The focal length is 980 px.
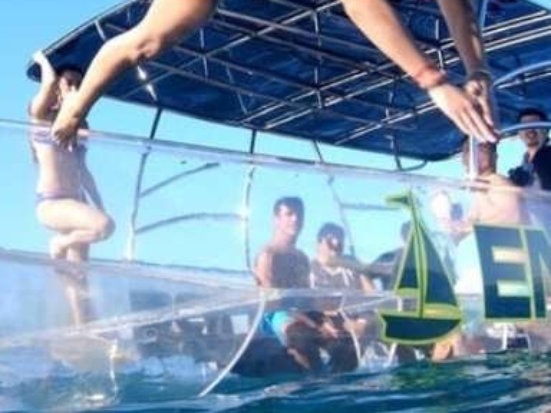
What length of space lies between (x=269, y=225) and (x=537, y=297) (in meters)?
1.68

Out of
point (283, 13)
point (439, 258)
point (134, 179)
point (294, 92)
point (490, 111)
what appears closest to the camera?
point (490, 111)

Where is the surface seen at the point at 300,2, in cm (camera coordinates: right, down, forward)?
(20, -161, 772)

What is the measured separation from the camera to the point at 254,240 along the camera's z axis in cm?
424

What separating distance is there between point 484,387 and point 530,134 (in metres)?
3.28

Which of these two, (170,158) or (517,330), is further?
(517,330)

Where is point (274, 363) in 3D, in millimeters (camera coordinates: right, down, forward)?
(-10, 659, 4229)

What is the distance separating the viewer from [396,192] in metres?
4.71

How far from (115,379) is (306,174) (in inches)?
51.1

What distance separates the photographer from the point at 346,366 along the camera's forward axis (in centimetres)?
441

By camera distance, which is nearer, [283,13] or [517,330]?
[517,330]

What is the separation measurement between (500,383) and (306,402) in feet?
2.59

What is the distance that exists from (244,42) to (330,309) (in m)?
4.29

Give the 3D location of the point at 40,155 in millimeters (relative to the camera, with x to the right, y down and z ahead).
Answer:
(-919, -197, 3770)

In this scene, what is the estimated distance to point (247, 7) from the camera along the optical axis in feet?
25.7

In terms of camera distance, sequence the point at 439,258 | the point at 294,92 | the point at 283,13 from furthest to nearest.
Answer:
the point at 294,92 > the point at 283,13 > the point at 439,258

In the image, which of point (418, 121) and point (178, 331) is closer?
point (178, 331)

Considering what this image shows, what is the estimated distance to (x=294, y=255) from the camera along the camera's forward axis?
14.0 ft

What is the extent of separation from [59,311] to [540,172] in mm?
3729

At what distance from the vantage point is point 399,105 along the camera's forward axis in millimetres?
10251

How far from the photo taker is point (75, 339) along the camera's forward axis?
12.0 feet

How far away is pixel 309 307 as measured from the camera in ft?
14.1

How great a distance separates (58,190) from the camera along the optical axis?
3756 mm
